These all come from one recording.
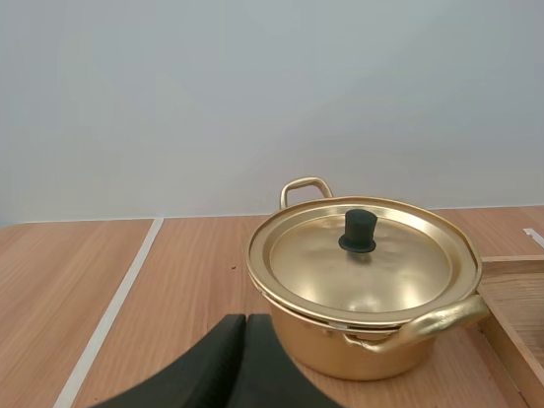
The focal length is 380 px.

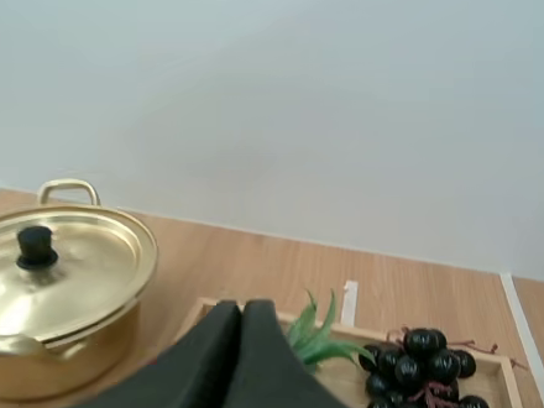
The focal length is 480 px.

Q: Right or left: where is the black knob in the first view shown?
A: right
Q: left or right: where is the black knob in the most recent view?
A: left
